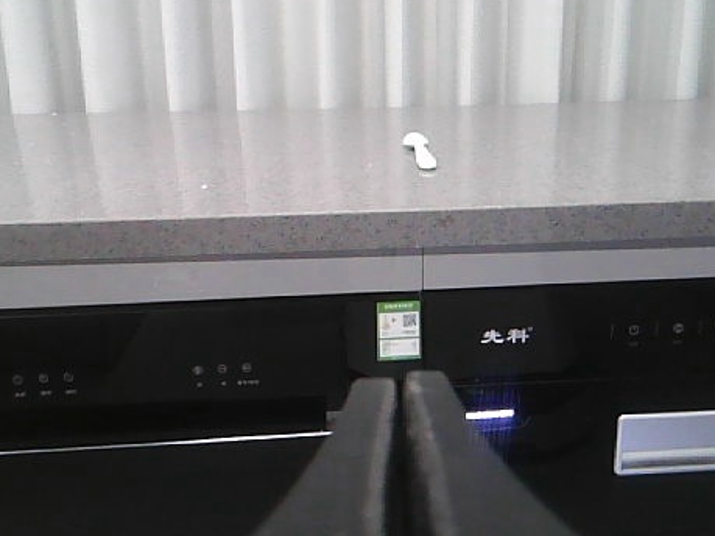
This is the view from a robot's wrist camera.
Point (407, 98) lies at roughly 133 centimeters from the camera.
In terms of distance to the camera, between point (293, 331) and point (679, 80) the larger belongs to point (679, 80).
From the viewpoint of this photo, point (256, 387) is 79 centimeters away.
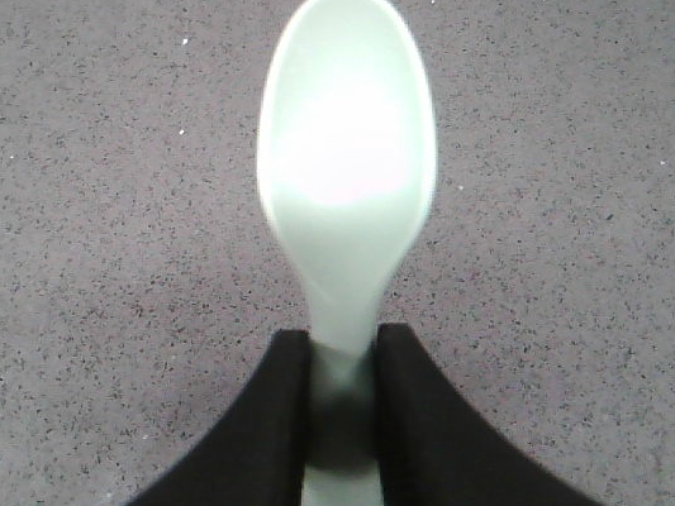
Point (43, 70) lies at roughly 45 centimeters from the camera.
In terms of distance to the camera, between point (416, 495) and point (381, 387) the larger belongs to point (381, 387).
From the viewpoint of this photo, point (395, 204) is 11 centimeters away.
